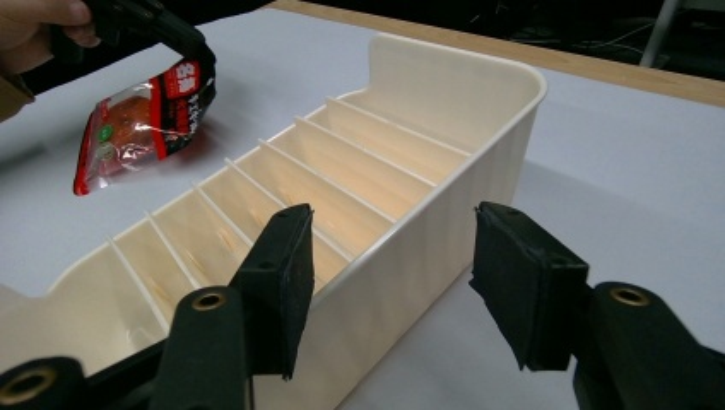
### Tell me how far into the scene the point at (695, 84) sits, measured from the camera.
approx. 31.6 cm

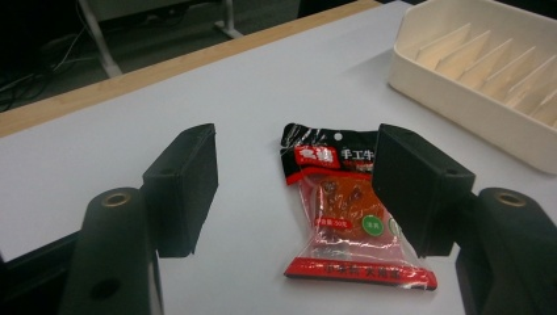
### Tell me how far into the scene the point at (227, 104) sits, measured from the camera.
approx. 34.5 cm

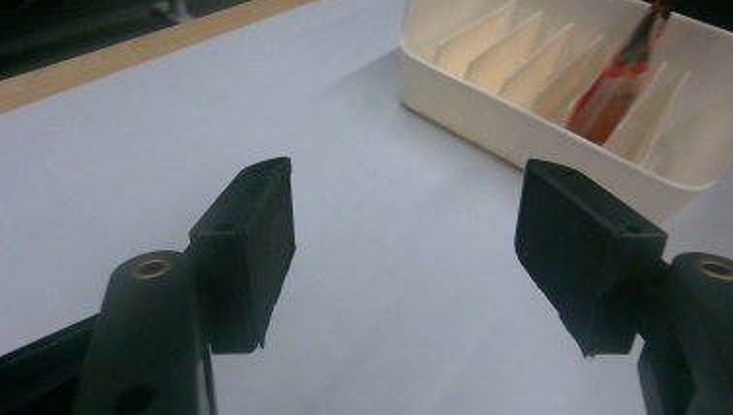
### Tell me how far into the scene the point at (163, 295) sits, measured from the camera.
approx. 6.5 cm

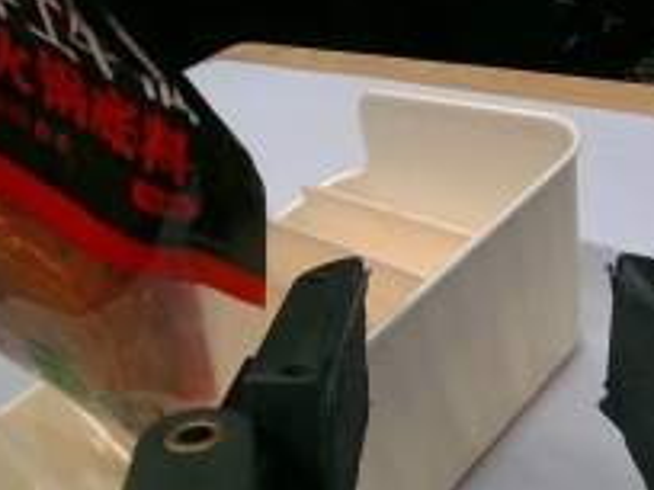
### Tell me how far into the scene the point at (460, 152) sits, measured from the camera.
approx. 28.0 cm

